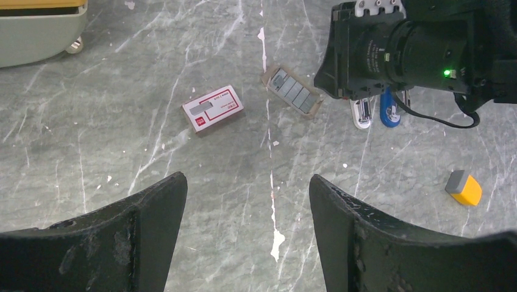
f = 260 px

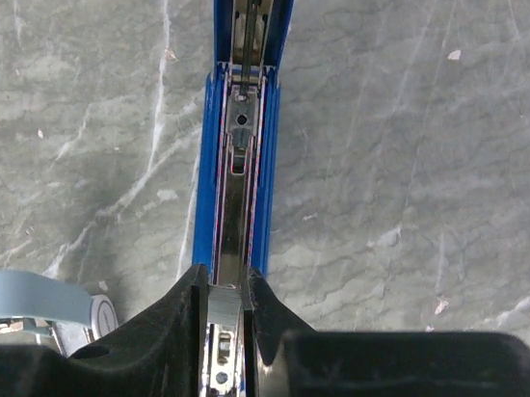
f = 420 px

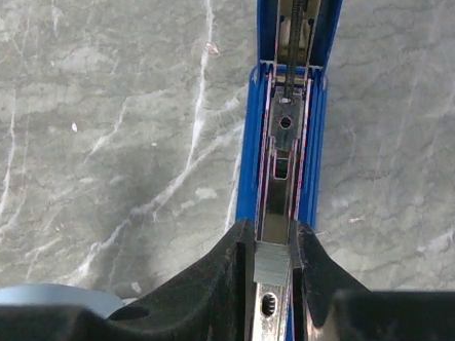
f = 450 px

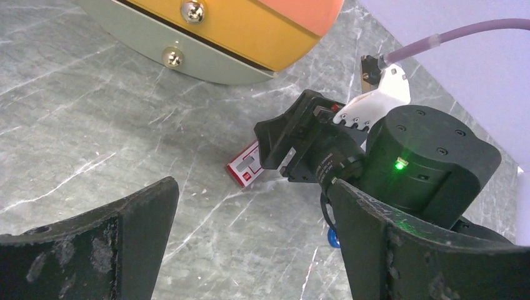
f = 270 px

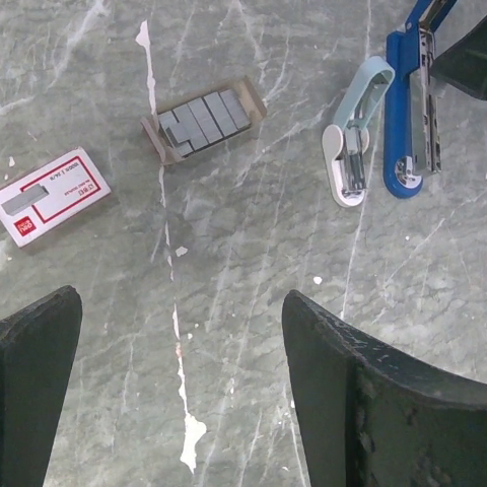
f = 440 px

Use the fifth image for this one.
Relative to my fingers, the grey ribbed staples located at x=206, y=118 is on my right.
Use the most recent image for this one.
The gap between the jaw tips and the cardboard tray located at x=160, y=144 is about 179 millimetres.
